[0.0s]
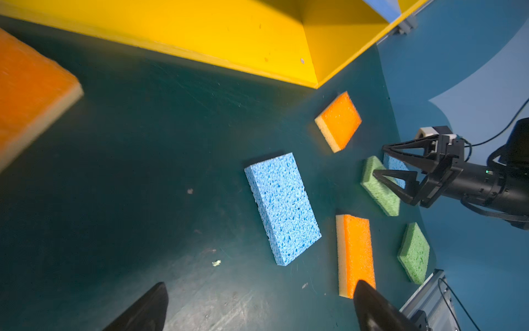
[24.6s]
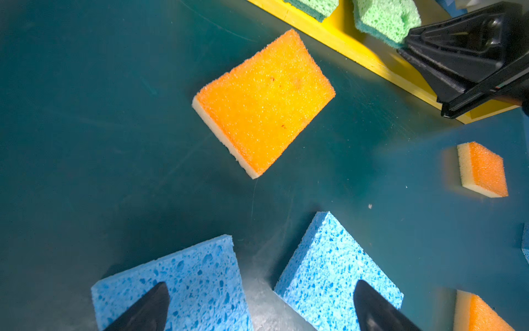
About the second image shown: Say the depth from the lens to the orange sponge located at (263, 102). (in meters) 0.141
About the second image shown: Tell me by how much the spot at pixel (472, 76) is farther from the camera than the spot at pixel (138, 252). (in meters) 0.049
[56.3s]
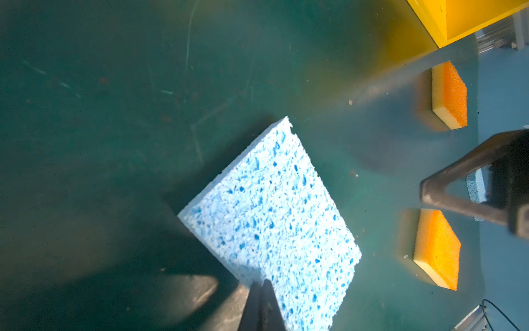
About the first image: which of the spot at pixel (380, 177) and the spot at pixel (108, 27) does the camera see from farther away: spot at pixel (380, 177)
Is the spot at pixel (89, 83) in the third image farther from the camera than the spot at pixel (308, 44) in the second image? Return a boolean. false
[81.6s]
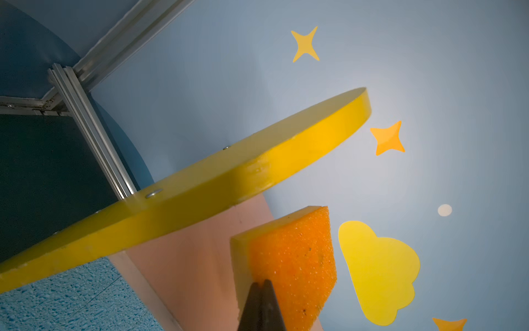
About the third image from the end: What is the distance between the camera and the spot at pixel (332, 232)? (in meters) 0.159
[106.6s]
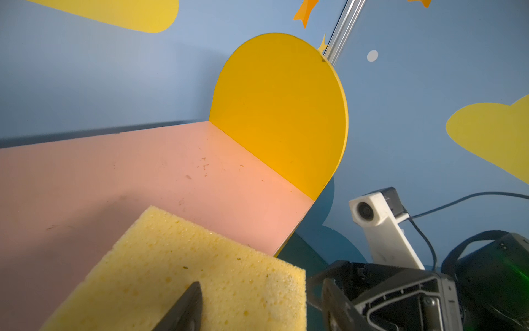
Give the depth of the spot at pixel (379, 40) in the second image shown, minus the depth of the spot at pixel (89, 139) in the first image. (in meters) 0.079
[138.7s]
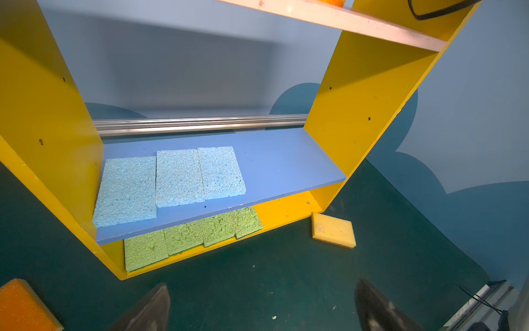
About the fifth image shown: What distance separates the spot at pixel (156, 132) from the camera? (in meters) 0.222
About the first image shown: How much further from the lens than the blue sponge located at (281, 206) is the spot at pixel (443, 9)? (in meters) 0.258
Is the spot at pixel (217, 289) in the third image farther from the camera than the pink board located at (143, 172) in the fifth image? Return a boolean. false
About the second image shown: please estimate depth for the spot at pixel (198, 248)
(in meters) 0.116
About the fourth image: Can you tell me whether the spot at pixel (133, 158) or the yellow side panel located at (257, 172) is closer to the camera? yellow side panel located at (257, 172)
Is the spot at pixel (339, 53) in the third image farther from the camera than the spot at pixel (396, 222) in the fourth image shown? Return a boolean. false
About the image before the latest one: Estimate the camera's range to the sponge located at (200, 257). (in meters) 0.110
